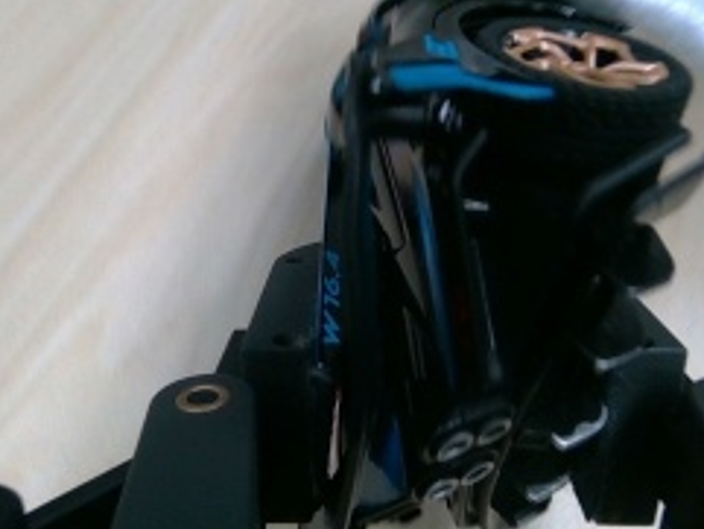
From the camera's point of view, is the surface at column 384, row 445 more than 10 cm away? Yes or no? no
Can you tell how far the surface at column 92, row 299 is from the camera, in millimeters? approximately 164 mm
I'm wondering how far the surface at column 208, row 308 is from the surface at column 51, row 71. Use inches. approximately 4.1 in
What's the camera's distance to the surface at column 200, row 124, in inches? approximately 7.6 in
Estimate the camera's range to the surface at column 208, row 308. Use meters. approximately 0.163 m
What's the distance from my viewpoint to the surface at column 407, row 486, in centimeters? approximately 7.8 cm
